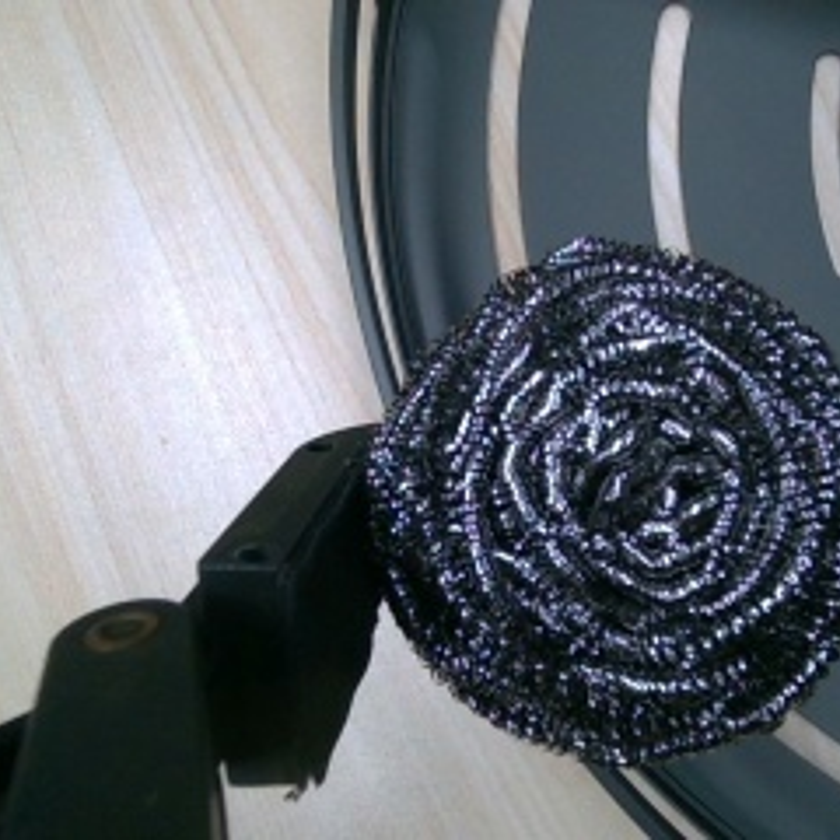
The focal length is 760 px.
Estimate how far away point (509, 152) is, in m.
0.191
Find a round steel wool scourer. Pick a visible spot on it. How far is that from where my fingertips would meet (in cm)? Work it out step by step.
Where the fingertips would meet: pixel (594, 463), depth ≈ 11.2 cm
Round steel wool scourer: pixel (624, 463), depth ≈ 7.8 cm
Ahead = object depth − fingertip depth = 7.8 − 11.2 = -3.4 cm
Right of the fingertips ≈ 0.0 cm
Down from the fingertips ≈ -0.2 cm
Straight-line distance = √(ahead² + right² + down²) = √((-3.4)² + 0.0² + (-0.2)²) = 3.4 cm
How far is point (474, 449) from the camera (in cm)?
8.0
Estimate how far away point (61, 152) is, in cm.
19.6
